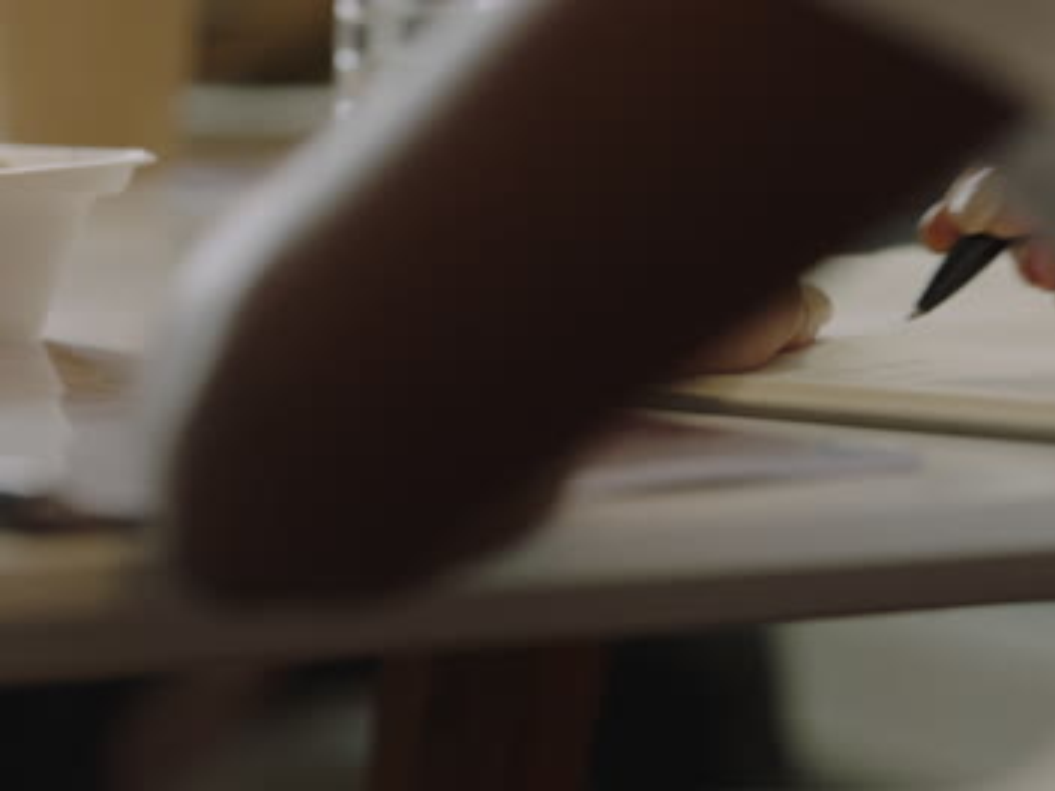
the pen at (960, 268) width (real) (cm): 1.1
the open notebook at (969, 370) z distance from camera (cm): 110.7
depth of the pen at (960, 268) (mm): 1158
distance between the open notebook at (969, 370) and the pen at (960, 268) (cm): 6.2
